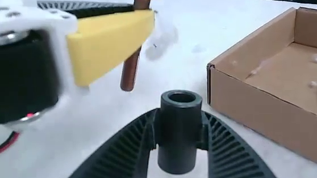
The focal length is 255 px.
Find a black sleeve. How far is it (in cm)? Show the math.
Pixel: (180, 112)
Edges: (178, 89), (178, 174)
Apparent span = 174 - 89 = 85 px
Actual span ≈ 4.1 cm
Distance = focal length × actual span / apparent span = 255 × 4.1 / 85 = 12.3 cm
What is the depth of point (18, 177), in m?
0.177
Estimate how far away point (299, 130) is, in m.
0.161
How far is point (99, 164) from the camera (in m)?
0.089
